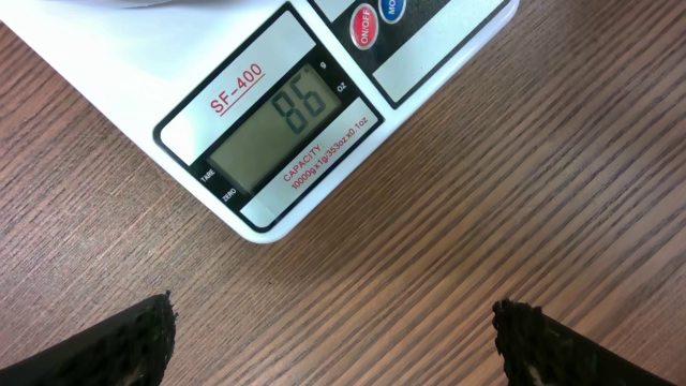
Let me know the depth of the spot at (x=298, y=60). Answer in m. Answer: About 0.126 metres from the camera.
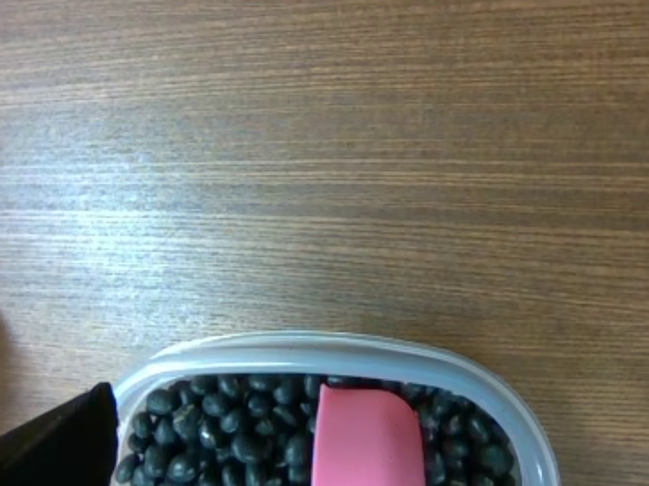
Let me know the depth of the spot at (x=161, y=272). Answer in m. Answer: About 0.296 metres from the camera.
